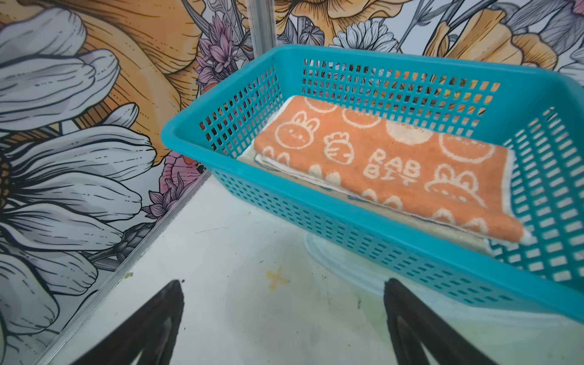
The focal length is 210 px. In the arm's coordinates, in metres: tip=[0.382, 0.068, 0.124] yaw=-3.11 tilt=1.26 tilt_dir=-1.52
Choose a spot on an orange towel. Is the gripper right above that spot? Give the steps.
Orange towel: at (439, 176)
Going straight down, the gripper lands at: (292, 340)
Offset right in the picture: about 0.157 m
Offset up in the picture: about 0.115 m
Picture right, in the arm's axes = (cos(yaw), sin(yaw)) = (cos(-3.11), sin(-3.11)) = (-1.000, -0.032)
Picture up, in the arm's axes = (-sin(yaw), cos(yaw)) = (0.032, -1.000)
Move = offset right * picture right + offset up * picture up = 0.157 * (-1.000, -0.032) + 0.115 * (0.032, -1.000) = (-0.153, -0.120) m
Goal = tip + move = (0.382, 0.068) + (-0.153, -0.120) = (0.229, -0.052) m
Length of the move = sqrt((-0.153)^2 + (-0.120)^2) = 0.194 m
Lined up (within 0.02 m)? 0.194 >= 0.02, so no
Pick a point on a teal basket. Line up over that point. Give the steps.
Teal basket: at (516, 107)
Going straight down, the gripper lands at: (292, 340)
Offset right in the picture: about 0.265 m
Offset up in the picture: about 0.182 m
Picture right, in the arm's axes = (cos(yaw), sin(yaw)) = (cos(-3.11), sin(-3.11)) = (-1.000, -0.032)
Picture up, in the arm's axes = (-sin(yaw), cos(yaw)) = (0.032, -1.000)
Move = offset right * picture right + offset up * picture up = 0.265 * (-1.000, -0.032) + 0.182 * (0.032, -1.000) = (-0.259, -0.190) m
Goal = tip + move = (0.382, 0.068) + (-0.259, -0.190) = (0.123, -0.122) m
Length of the move = sqrt((-0.259)^2 + (-0.190)^2) = 0.321 m
Lined up before moving (within 0.02 m)? 0.321 >= 0.02, so no
